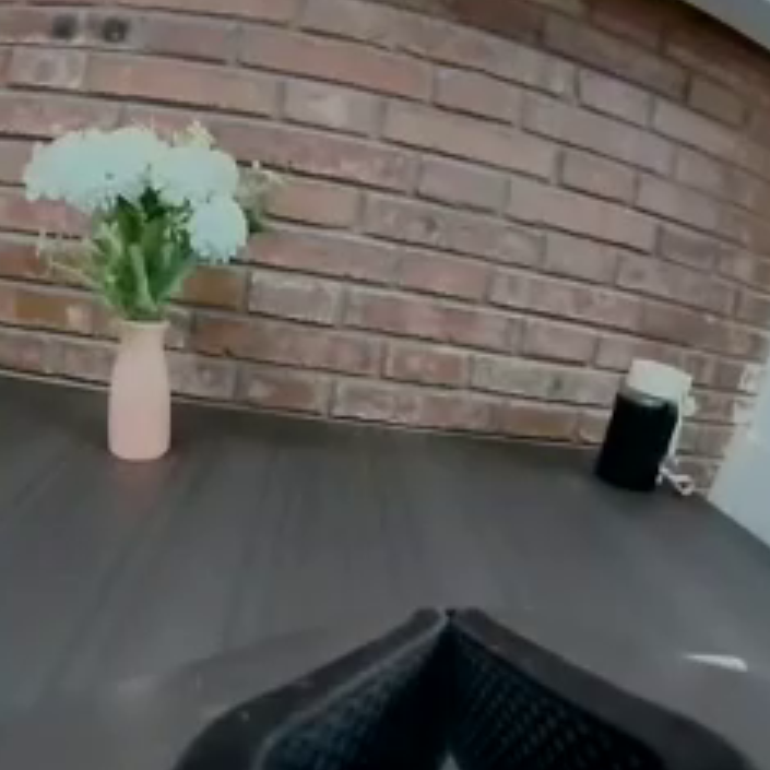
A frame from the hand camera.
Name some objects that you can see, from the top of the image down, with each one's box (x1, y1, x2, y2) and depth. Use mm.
1. white flower bouquet: [23, 125, 272, 324]; 326 mm
2. pink vase: [108, 321, 170, 462]; 411 mm
3. black cylindrical speaker: [596, 387, 678, 491]; 567 mm

